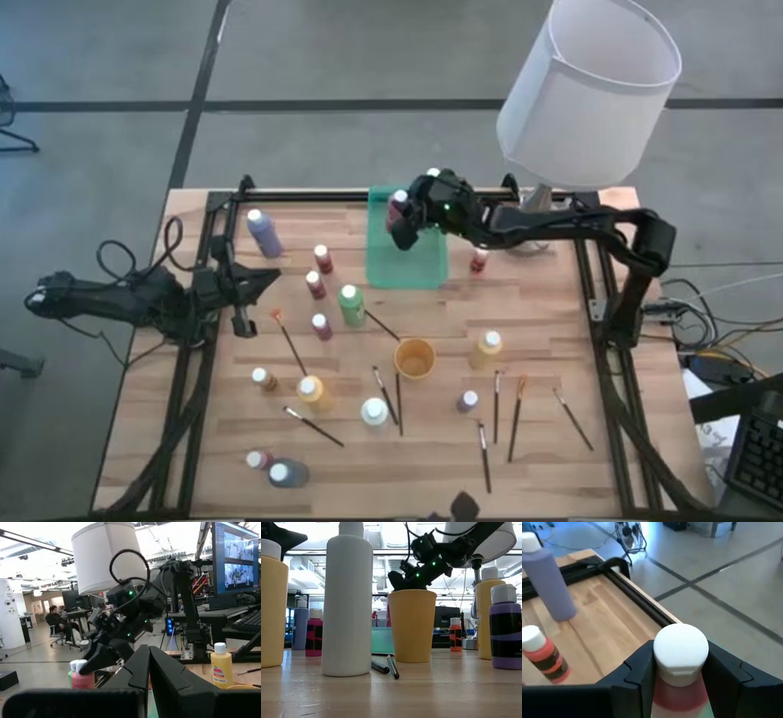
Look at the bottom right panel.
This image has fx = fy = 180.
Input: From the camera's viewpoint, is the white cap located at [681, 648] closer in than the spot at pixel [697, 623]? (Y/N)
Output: Y
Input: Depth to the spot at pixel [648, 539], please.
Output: 2.84 m
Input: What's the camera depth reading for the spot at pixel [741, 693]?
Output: 0.06 m
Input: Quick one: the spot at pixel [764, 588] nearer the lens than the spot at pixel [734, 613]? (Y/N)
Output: N
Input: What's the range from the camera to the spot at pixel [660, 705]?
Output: 0.10 m
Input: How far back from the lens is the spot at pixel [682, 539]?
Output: 2.80 m
